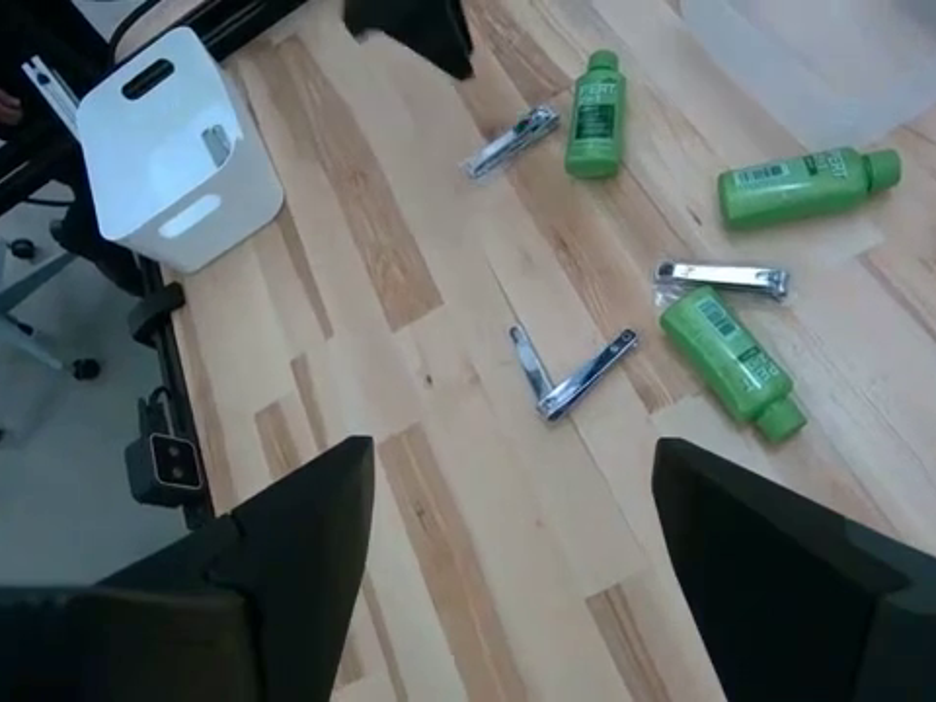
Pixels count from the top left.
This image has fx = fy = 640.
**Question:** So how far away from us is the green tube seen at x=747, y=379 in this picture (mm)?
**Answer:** That's 359 mm.

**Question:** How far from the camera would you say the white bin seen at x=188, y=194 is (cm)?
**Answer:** 50.0 cm from the camera.

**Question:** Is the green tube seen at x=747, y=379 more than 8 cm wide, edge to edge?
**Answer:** No.

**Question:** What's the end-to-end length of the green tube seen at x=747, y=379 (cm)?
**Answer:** Approximately 9.9 cm.

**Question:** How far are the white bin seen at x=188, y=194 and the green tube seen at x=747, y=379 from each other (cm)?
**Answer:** About 42.8 cm apart.

